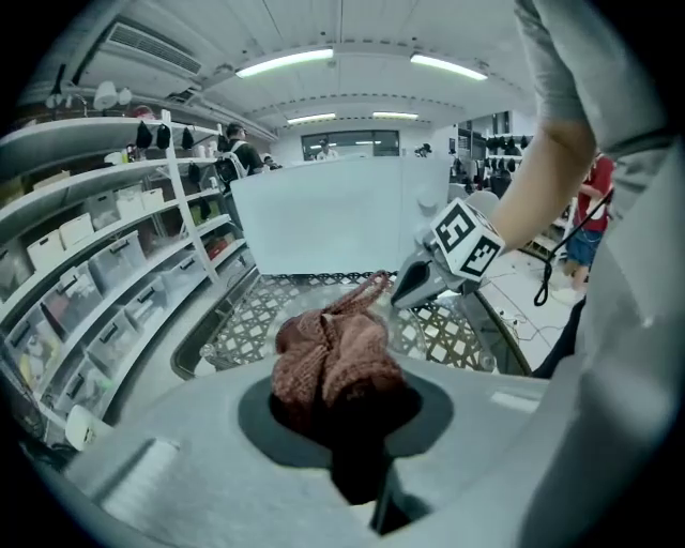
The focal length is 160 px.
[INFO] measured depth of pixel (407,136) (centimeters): 386
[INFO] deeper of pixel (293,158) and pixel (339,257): pixel (293,158)
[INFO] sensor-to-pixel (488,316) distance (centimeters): 27
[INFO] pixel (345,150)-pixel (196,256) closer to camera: pixel (196,256)
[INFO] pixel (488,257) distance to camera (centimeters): 16
